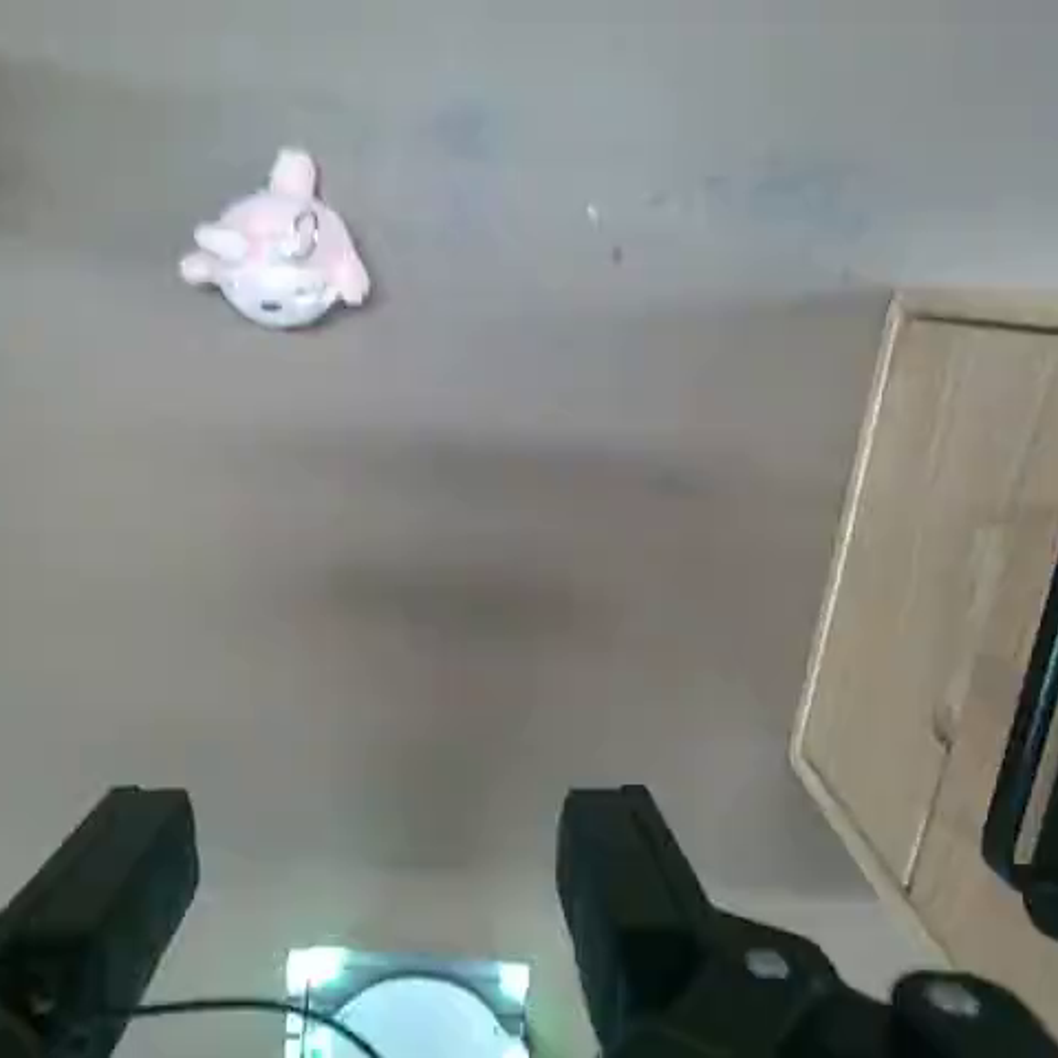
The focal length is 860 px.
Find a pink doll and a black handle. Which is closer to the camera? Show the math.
Pink doll: at (281, 263), depth ≈ 45.8 cm
Black handle: at (1050, 706), depth ≈ 33.4 cm
Comparison: 33.4 < 45.8
Closer: black handle
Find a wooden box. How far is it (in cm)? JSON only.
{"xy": [962, 598], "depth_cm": 44.0}
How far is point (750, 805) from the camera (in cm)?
64.3
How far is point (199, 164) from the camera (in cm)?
51.3
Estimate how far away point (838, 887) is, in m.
0.665
